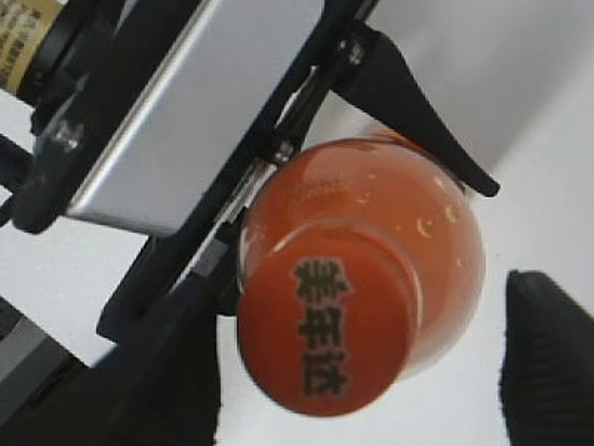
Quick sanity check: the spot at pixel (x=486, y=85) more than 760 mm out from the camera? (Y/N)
N
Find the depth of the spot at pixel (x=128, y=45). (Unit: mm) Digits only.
150
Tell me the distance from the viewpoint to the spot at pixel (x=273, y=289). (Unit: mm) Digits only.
119
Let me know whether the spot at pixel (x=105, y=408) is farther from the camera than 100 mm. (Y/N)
N
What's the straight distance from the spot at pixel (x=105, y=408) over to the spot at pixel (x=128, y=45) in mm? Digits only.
88
